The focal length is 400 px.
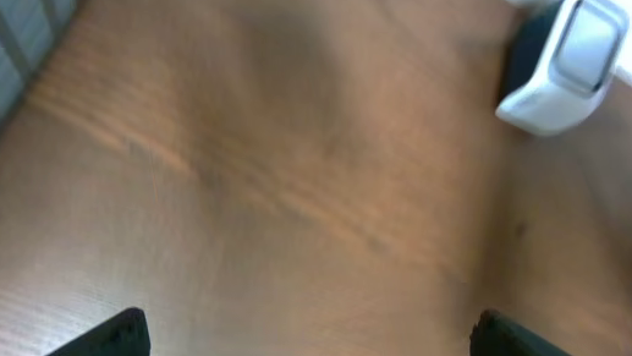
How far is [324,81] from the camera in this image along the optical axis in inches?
15.01

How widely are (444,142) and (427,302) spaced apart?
165 millimetres

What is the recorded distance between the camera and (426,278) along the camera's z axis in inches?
15.20

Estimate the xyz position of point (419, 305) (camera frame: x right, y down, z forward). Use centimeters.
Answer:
(10.0, 12.2, 37.9)

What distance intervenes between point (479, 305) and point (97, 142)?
1.262 feet

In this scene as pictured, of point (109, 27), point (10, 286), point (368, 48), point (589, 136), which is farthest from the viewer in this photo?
point (589, 136)

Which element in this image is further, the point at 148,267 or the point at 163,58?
the point at 163,58

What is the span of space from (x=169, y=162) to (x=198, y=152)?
0.025 metres

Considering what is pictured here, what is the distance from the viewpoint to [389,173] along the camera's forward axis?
390mm

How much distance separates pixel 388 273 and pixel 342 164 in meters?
0.111

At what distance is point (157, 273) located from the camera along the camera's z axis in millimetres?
301

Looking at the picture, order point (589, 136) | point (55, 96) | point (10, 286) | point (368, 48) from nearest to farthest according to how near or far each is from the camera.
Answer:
1. point (10, 286)
2. point (55, 96)
3. point (368, 48)
4. point (589, 136)

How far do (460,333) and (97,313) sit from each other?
32.6 cm

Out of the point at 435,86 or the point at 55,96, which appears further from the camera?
the point at 435,86

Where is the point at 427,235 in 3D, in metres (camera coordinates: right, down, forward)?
(0.110, 0.057, 0.395)

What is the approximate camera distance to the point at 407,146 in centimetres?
40.3

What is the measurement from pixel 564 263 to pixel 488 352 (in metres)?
0.447

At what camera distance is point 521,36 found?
17.64 inches

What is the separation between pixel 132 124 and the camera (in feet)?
1.024

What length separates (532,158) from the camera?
46.3cm

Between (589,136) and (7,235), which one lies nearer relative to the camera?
(7,235)

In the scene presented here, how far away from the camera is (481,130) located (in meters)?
0.441

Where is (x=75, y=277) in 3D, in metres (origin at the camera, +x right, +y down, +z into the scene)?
(-0.175, 0.072, 0.280)
